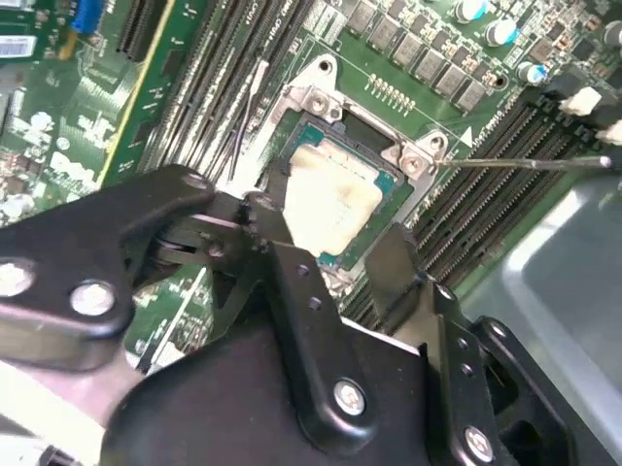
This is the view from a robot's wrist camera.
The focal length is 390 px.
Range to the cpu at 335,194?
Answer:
6.7 inches
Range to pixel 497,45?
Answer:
5.7 inches
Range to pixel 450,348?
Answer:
3.5 inches
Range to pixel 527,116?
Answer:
6.2 inches
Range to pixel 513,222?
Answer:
7.1 inches
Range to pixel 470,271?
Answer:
7.5 inches
